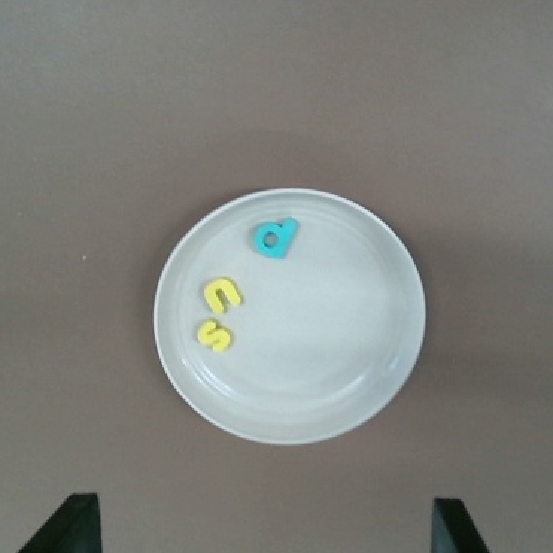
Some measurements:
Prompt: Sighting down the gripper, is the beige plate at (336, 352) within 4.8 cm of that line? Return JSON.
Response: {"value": true}

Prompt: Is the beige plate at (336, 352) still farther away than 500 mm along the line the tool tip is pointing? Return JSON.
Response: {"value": false}

